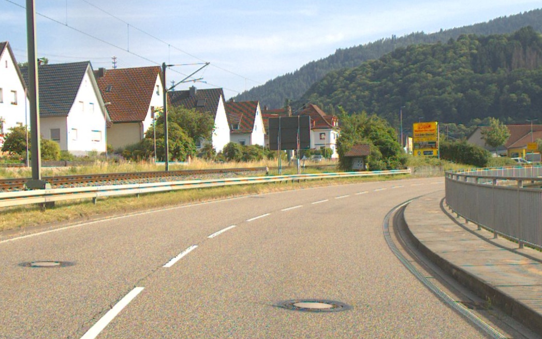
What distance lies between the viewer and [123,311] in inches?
341

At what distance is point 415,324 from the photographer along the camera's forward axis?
842cm

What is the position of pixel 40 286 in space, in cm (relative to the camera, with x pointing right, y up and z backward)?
(-283, -137, -1015)

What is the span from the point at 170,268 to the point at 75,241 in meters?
4.49

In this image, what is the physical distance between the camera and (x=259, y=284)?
36.0ft

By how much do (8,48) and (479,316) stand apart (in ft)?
220

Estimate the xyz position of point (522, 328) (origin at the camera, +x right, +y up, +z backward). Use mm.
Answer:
(2454, -1484, -8241)

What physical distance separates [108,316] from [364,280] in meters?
4.53

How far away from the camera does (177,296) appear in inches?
384

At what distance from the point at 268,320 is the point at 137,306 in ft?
4.90

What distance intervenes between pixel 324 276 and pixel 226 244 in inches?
191

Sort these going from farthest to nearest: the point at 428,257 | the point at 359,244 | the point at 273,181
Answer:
the point at 273,181
the point at 359,244
the point at 428,257

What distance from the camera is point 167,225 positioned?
21.3 meters

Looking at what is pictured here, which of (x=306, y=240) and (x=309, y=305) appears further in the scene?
(x=306, y=240)

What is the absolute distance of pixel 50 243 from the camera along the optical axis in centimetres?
1595

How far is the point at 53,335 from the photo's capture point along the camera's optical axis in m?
7.35

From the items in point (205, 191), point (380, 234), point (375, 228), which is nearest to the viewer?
point (380, 234)

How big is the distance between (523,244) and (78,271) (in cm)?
770

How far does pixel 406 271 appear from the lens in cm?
1296

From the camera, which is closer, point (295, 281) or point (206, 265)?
point (295, 281)

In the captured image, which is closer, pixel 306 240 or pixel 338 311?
pixel 338 311

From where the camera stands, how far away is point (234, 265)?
13.2 meters

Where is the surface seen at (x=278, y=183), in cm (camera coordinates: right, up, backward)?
(43, -80, -4963)
